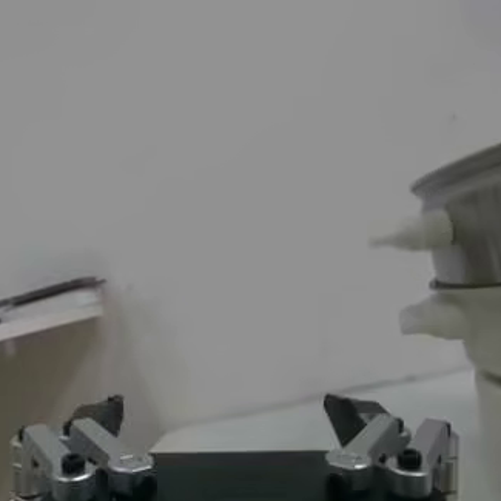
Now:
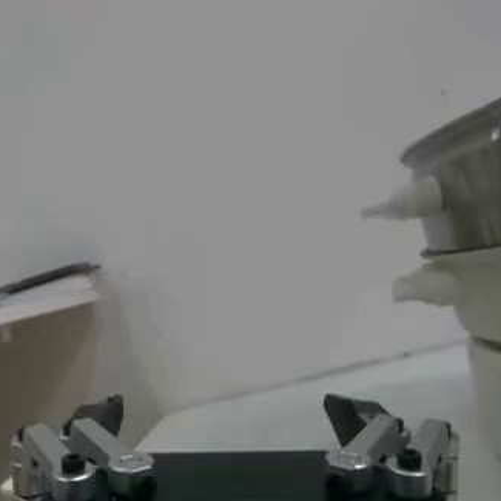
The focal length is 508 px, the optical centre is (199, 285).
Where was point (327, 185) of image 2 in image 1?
[335, 206]
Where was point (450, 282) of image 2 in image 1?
[459, 317]
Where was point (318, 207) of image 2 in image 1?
[325, 227]
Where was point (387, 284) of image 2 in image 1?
[394, 313]
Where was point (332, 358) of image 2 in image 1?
[336, 379]
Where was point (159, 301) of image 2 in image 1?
[164, 316]
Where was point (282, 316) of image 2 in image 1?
[287, 335]
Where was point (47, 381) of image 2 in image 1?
[49, 393]
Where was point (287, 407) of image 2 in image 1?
[290, 428]
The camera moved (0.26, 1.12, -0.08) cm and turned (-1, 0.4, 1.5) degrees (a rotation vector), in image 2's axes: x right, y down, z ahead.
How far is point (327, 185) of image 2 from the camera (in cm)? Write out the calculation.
Same point in image 1: (335, 206)
Lens distortion: small
With the camera's turn undone = (335, 206) rotated by (1, -0.4, -1.5) degrees = (329, 194)
Shift in y = 194 - 185 = 9 px, too small to triangulate
Depth by eye ≈ 68.7 cm
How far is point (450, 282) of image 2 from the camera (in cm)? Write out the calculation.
Same point in image 1: (459, 317)
Lens distortion: small
With the camera's turn undone = (459, 317) rotated by (1, -0.4, -1.5) degrees = (455, 301)
Shift in y = 301 - 282 = 19 px
Pixels from centre = 301 - 285 = 16 px
Depth = (focal length × move down - pixels from centre × move ahead) / shift = (508 × 1.12 - 16 × (-0.08)) / 19 = (568.96 - (-1.28)) / 19 = 570.24 / 19 = 30.0 cm
